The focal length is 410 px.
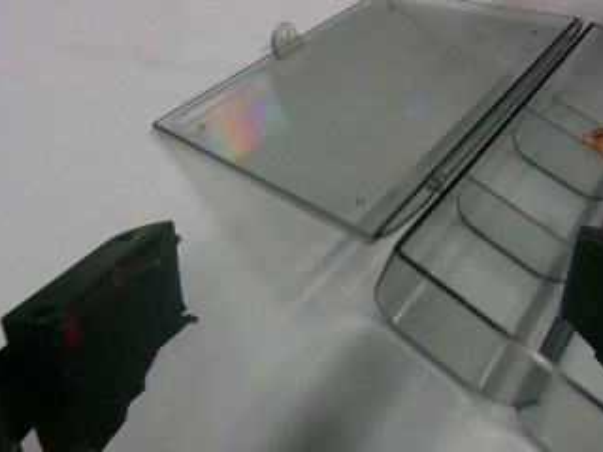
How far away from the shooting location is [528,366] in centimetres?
10.9

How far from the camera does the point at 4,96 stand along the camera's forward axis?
0.203 m

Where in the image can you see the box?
(462, 283)

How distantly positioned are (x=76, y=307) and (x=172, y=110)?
0.532 feet

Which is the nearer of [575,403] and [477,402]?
[575,403]

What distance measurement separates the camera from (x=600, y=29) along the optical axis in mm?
191

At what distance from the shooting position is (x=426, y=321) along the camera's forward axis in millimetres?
133

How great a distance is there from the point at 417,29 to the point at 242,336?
219 millimetres

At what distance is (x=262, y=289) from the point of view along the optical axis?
159 mm

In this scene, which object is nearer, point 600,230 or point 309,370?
point 600,230

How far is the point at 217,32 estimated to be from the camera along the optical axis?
0.784 feet

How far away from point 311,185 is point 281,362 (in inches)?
3.11

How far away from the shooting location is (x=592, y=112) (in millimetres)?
225

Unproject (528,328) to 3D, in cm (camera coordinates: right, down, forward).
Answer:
(8.9, 4.0, 15.4)

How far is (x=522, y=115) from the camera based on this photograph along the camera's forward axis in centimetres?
21.8

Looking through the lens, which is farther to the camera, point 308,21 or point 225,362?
point 308,21

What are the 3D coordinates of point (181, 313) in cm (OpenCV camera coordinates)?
(-2.6, 1.9, 9.0)

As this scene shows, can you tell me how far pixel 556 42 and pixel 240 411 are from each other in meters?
0.210
